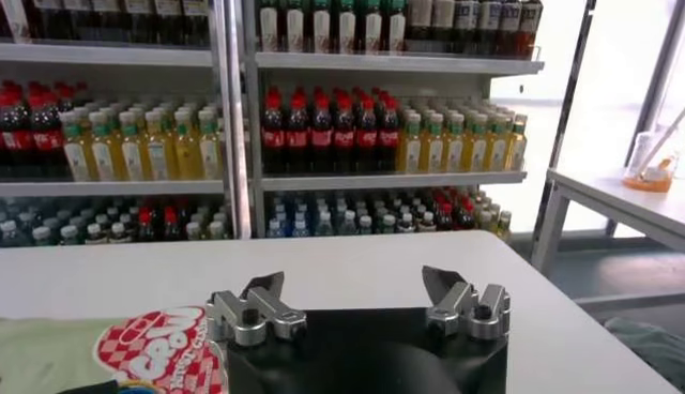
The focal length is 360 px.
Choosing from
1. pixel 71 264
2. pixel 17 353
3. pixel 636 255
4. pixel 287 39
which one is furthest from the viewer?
pixel 636 255

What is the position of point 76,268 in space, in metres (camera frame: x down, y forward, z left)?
(0.092, 0.484, 0.372)

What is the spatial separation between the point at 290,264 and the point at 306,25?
0.772 m

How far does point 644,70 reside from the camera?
1.814 meters

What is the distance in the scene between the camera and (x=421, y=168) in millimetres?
1156

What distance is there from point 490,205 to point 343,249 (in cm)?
91.2

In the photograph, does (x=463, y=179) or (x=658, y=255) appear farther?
(x=658, y=255)

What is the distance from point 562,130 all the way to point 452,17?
0.471 m

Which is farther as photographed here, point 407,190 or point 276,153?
point 407,190

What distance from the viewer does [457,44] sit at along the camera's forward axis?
107.4cm

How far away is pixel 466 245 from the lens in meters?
0.585

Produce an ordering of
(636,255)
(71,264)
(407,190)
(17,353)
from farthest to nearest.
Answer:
(636,255), (407,190), (71,264), (17,353)

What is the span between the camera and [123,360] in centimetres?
30.2

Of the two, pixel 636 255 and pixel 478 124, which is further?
pixel 636 255

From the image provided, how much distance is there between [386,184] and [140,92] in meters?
0.932

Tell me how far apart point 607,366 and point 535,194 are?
168.3cm

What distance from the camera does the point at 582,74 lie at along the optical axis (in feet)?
5.777

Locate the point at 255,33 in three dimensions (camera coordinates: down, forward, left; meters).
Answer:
(-0.446, 0.940, 0.244)

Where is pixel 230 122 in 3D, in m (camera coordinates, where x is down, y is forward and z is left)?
(-0.197, 0.890, 0.292)

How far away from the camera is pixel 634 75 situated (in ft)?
5.963

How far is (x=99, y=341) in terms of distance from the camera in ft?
1.035

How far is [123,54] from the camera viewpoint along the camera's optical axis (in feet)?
3.020

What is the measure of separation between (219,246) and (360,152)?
2.112ft
